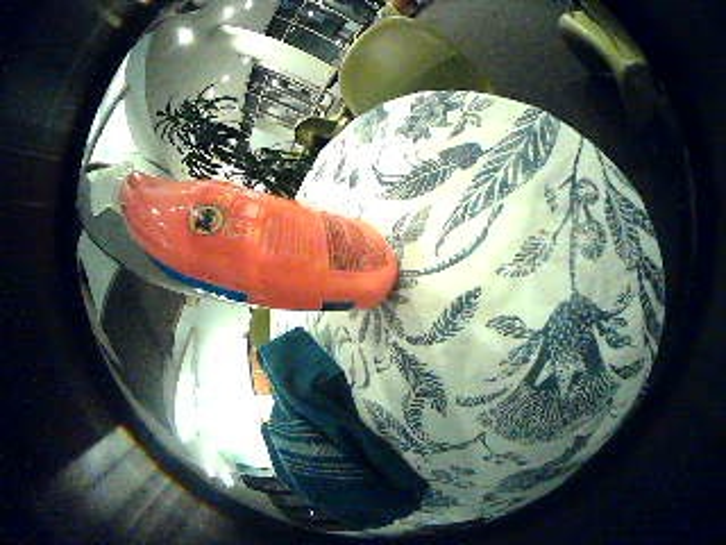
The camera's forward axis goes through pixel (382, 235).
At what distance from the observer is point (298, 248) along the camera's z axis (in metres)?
0.084

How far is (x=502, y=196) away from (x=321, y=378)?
236 millimetres

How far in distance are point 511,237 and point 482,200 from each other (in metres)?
0.029

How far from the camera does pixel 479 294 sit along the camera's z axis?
0.084 meters

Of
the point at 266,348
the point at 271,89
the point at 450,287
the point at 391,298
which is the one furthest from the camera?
the point at 271,89

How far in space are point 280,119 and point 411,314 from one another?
5.512 meters

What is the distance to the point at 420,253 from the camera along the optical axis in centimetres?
12.1

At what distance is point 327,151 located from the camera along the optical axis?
1.249ft

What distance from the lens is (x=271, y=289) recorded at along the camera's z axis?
68 millimetres

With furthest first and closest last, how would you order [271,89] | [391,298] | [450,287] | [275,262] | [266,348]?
[271,89] → [266,348] → [391,298] → [450,287] → [275,262]

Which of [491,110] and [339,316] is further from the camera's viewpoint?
[339,316]

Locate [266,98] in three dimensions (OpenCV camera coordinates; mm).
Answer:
(-3204, -3434, 3167)

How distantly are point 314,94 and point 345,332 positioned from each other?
17.122 ft

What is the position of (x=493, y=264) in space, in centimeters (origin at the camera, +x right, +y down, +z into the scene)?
(5.8, 2.0, 8.3)

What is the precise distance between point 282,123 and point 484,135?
5.466m

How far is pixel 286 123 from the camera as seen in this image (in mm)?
3826

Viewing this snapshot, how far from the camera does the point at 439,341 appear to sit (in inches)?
3.65

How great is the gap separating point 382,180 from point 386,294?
11.6 centimetres

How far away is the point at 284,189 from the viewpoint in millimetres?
1562

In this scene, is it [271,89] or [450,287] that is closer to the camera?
[450,287]

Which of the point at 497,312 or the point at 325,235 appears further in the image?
the point at 325,235

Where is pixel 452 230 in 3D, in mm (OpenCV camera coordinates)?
(43, 2, 107)

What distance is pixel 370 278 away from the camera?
108 millimetres
